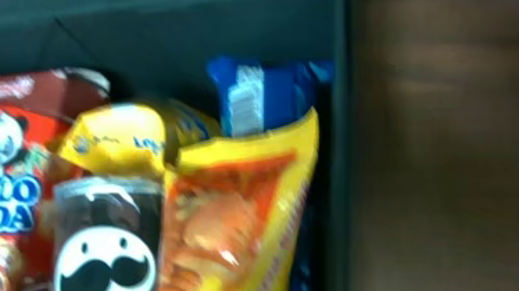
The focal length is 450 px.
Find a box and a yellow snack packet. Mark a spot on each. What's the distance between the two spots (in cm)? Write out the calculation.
Box: pixel (133, 7), depth ≈ 18.0 cm
Yellow snack packet: pixel (237, 182), depth ≈ 15.2 cm
Difference in the image plane ≈ 8.0 cm
Depth difference = 18.0 − 15.2 = 2.8 cm
Total distance = √(difference in the image plane² + depth difference²) = √(8.0² + 2.8²) = 8.5 cm
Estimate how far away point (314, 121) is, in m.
0.15
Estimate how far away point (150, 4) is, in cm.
17.8
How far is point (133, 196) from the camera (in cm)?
17.4
